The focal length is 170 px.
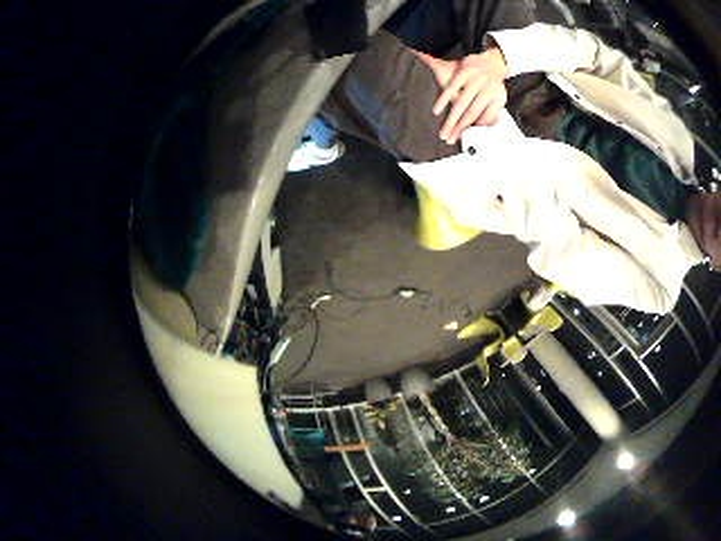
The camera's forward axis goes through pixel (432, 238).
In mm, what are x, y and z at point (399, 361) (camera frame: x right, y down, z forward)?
(-456, 1720, 2005)

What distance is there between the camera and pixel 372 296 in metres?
1.143

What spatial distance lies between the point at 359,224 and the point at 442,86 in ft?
2.538

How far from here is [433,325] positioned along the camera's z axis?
1.766 meters

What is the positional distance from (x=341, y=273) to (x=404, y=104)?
0.993 meters

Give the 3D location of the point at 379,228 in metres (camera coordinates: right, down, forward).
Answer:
(-0.291, -0.051, 0.903)

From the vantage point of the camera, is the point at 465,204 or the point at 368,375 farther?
the point at 368,375

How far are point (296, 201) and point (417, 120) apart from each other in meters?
0.750

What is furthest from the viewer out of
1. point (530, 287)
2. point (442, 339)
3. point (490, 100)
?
point (530, 287)

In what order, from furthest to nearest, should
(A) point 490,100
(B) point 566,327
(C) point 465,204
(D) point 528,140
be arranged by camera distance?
1. (B) point 566,327
2. (C) point 465,204
3. (D) point 528,140
4. (A) point 490,100

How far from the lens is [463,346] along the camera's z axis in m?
2.695

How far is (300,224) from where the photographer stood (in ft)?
2.291

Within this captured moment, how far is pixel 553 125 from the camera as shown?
0.796ft

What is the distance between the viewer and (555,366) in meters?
2.085

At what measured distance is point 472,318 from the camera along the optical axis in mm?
2133

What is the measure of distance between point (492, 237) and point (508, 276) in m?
0.819

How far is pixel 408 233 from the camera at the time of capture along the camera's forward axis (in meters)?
1.000

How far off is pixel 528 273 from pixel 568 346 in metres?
2.775

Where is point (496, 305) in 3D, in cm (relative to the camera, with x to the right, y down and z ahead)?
(93.9, 98.5, 228.9)

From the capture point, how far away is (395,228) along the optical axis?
37.20 inches

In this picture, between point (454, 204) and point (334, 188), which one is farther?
point (334, 188)

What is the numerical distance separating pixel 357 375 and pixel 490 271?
2.228 m
